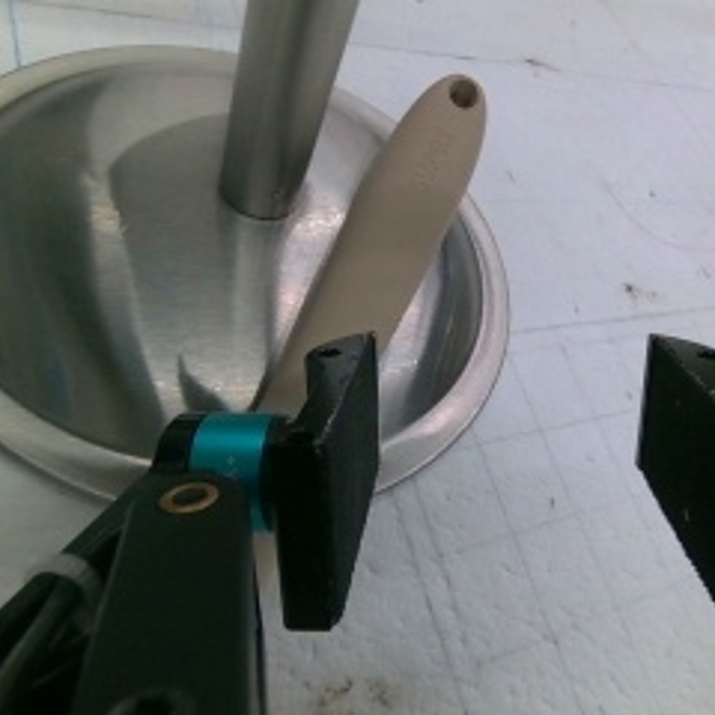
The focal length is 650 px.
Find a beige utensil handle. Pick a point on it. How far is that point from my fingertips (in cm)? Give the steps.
Where the fingertips would meet: pixel (505, 399), depth ~ 11.4 cm
Beige utensil handle: pixel (391, 224), depth ~ 15.1 cm
Forward = object depth - fingertip depth = 15.1 - 11.4 = 3.7 cm
Right of the fingertips ~ -2.3 cm
Down from the fingertips ~ -3.8 cm
Distance = sqrt(forward**2 + right**2 + down**2) = sqrt(3.7**2 + (-2.3)**2 + (-3.8)**2) = 5.8 cm
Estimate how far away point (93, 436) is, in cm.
12.6
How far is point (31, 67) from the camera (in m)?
0.170
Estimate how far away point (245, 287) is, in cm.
15.1
